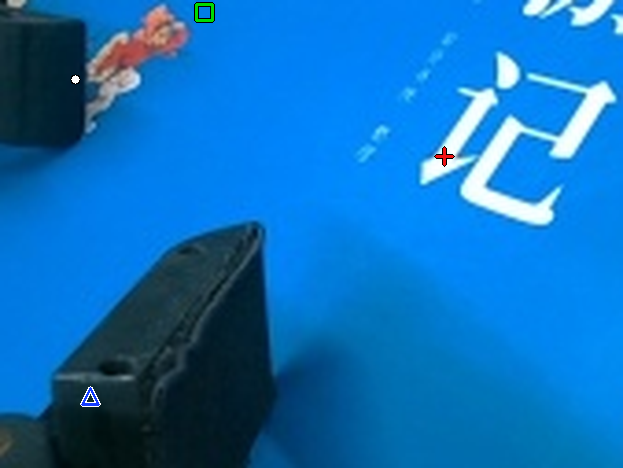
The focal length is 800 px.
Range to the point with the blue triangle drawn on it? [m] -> ~0.067 meters
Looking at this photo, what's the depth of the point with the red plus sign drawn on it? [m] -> ~0.106 meters
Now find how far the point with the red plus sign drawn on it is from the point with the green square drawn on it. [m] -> ~0.076 meters
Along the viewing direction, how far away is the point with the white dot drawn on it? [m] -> ~0.147 meters
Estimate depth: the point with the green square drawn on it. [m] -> ~0.163 meters
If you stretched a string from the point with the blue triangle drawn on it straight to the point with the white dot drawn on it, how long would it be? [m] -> ~0.093 meters
